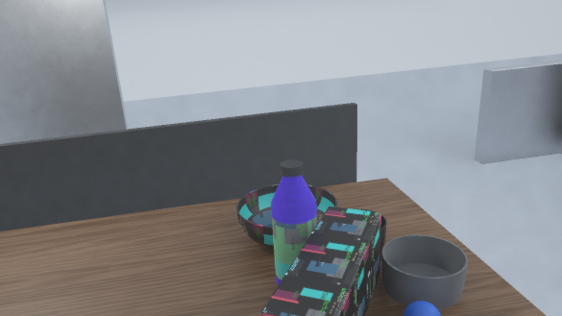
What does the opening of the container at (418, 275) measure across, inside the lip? 10.3 cm
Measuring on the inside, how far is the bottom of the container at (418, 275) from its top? 4.5 cm
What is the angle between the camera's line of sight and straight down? 70°
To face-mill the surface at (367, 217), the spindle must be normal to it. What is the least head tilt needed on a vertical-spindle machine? 0°
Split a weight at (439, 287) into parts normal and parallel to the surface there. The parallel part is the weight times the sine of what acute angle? 88°
